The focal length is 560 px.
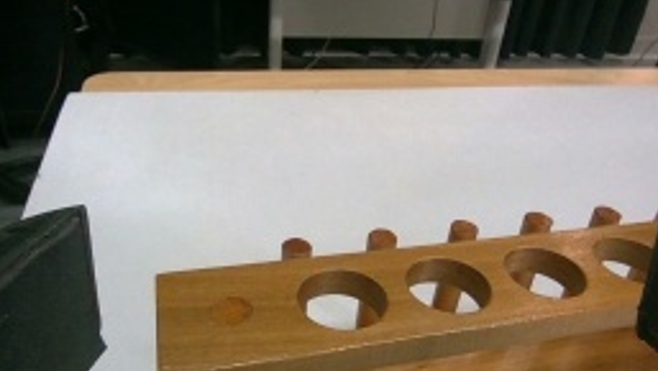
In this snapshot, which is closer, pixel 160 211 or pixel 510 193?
pixel 160 211

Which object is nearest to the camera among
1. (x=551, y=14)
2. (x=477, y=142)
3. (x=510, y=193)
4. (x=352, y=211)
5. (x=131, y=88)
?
(x=352, y=211)

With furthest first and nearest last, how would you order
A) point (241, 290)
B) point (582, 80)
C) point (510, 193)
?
point (582, 80) → point (510, 193) → point (241, 290)

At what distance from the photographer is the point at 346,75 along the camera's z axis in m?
0.572

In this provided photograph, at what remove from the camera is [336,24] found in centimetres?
184.0

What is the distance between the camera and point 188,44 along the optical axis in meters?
1.775

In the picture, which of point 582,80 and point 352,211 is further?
point 582,80

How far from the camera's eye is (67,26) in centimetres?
134.9

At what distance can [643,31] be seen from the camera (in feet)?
8.740

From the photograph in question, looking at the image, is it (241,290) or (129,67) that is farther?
(129,67)

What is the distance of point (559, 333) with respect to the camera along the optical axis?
0.149 meters

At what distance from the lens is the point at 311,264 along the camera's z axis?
0.153m

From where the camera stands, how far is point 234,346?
12.7cm

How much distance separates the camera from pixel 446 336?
0.137m

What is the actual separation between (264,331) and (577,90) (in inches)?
19.07

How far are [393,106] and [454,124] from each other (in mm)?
53

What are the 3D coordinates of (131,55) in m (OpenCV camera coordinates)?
(-0.712, -0.470, 2.009)

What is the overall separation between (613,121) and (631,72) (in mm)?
230

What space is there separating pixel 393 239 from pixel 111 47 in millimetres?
2106

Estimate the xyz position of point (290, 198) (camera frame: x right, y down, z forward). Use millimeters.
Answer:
(-23, 8, 336)

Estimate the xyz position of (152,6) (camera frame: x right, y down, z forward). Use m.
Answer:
(-0.576, -0.583, 1.820)

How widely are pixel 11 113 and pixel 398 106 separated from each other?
125.0 cm

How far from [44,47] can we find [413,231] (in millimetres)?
1301
